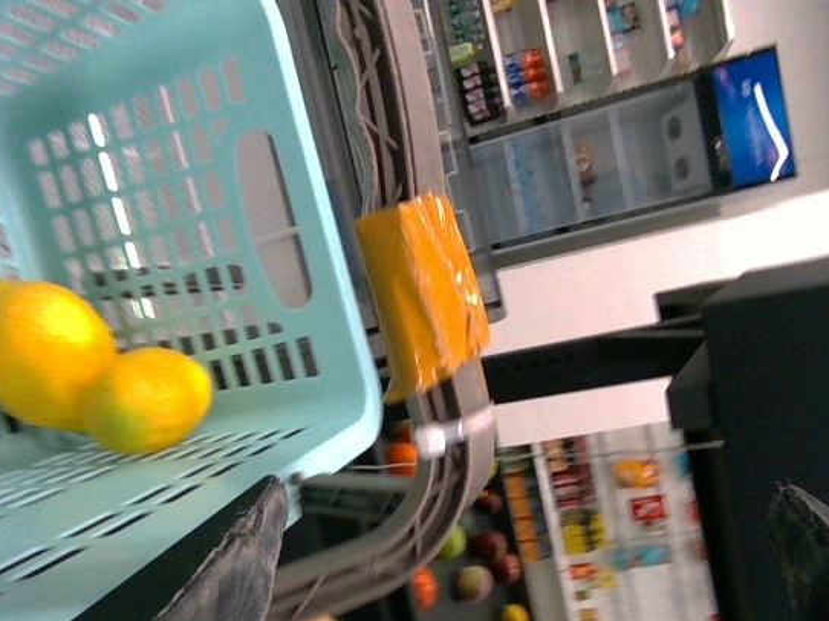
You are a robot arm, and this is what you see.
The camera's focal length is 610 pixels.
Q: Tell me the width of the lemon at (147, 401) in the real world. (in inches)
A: about 2.1 inches
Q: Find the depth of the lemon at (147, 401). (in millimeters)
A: about 318 millimeters
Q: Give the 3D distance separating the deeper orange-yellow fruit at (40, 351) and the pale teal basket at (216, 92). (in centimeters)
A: about 17.4 centimeters
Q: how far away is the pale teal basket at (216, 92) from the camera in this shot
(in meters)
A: about 0.353 meters
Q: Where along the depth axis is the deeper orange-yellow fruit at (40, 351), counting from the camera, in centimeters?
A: about 30.8 centimeters
